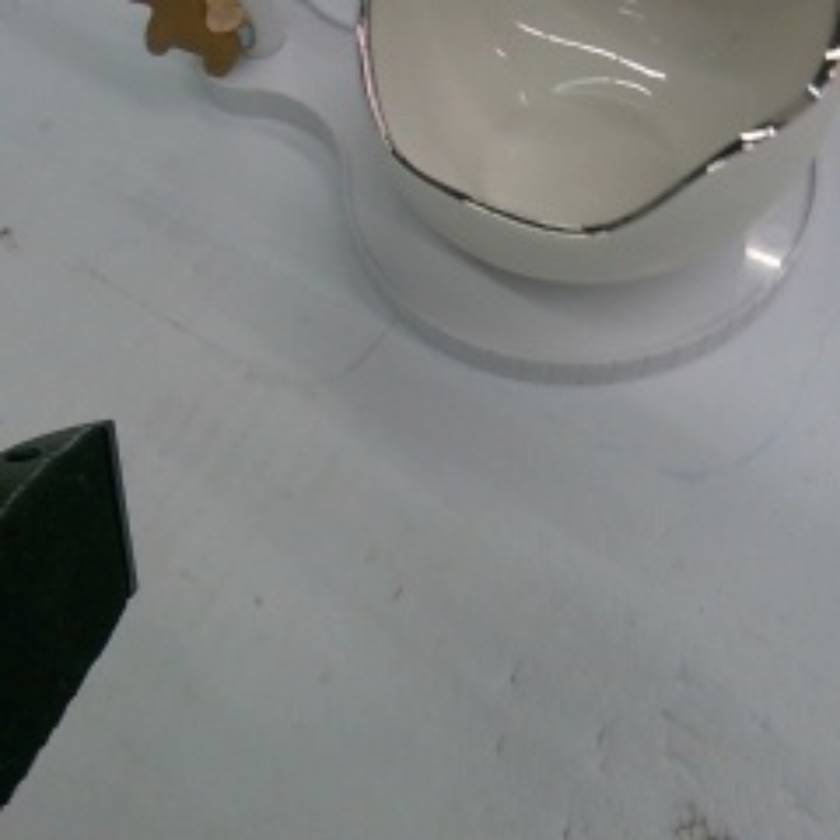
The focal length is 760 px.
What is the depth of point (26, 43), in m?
0.356
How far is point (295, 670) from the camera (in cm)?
23.2
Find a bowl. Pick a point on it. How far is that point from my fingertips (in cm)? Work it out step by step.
Where the fingertips would meet: pixel (465, 463), depth ≈ 11.2 cm
Bowl: pixel (603, 127), depth ≈ 27.2 cm
Ahead = object depth - fingertip depth = 27.2 - 11.2 = 16.0 cm
Right of the fingertips ≈ 6.2 cm
Down from the fingertips ≈ -11.1 cm
Total distance = √(ahead² + right² + down²) = √(16.0² + 6.2² + (-11.1)²) = 20.4 cm
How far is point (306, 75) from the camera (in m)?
0.307
